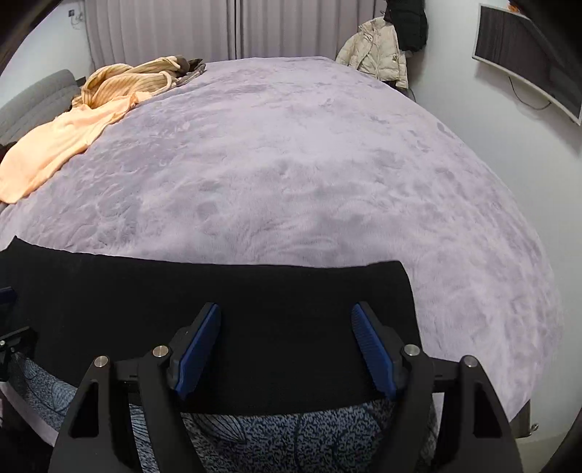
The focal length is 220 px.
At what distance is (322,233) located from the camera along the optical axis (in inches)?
6.31

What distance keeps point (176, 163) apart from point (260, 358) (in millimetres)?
245

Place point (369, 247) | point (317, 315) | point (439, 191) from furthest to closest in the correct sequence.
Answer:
point (439, 191)
point (369, 247)
point (317, 315)

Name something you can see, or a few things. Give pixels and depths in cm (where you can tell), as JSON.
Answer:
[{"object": "beige jacket", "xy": [378, 55]}, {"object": "screen", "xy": [527, 55]}, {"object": "pants", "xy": [255, 298], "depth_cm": 11.9}]

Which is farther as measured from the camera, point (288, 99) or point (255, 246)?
point (288, 99)

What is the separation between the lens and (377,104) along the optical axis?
1.259 ft

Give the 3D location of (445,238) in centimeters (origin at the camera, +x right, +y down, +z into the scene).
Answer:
(13.4, -0.8, 15.2)

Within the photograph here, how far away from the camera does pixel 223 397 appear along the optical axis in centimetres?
8.8

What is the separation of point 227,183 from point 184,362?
6.67 inches

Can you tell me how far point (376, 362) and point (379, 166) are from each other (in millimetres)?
204

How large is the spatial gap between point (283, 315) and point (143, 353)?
8.5 cm

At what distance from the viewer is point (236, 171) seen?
0.694 ft

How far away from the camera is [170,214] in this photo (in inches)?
7.08

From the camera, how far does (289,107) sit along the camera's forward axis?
1.110ft

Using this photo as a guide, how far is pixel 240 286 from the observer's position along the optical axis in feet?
0.405

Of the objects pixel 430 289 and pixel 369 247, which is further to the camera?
pixel 369 247

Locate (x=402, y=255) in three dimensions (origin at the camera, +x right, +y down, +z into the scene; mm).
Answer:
(83, 5, 144)

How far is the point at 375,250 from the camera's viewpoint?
0.149m
